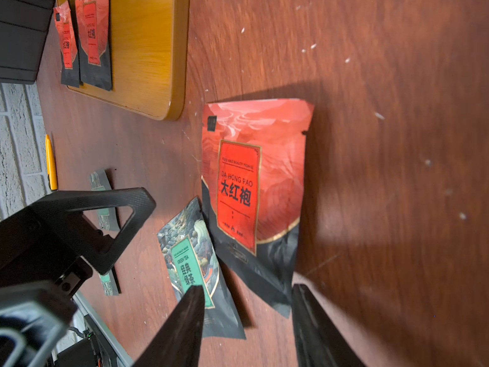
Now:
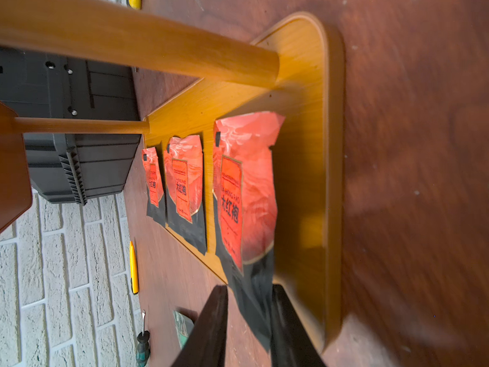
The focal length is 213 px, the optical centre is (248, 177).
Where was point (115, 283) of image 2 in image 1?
[29, 182]
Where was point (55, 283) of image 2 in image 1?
out of view
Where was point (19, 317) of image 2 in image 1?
out of view
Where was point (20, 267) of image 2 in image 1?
out of view
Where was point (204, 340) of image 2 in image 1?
on the gripper
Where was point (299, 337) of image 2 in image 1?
on the gripper
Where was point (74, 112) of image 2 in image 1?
out of view
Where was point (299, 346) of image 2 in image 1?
on the gripper
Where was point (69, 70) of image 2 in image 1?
out of view
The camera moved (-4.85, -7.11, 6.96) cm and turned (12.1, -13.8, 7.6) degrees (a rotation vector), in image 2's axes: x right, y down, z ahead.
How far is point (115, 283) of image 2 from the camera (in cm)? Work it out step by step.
Same point in image 1: (29, 182)
Lens distortion: small, but non-square pixels can throw off triangulation
Estimated depth ≈ 63.1 cm
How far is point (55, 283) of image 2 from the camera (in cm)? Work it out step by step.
Same point in image 1: out of view, so can't triangulate
Estimated depth ≈ 56.2 cm
